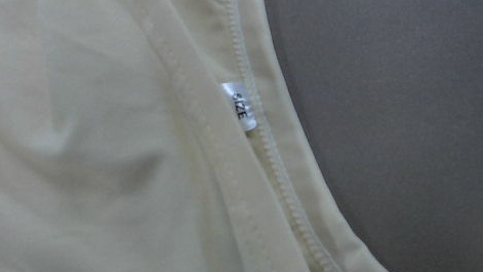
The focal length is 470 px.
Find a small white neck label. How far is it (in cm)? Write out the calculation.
Position in the image: (240, 104)
Opposite edges: (231, 82), (254, 128)
Apparent size = √((254 − 231)² + (128 − 82)²) = 51 px
Real size ≈ 2.1 cm
Distance = focal length × real size / apparent size = 470 × 2.1 / 51 = 19.4 cm
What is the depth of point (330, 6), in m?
0.19
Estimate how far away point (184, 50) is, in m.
0.18
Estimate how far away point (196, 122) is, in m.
0.18
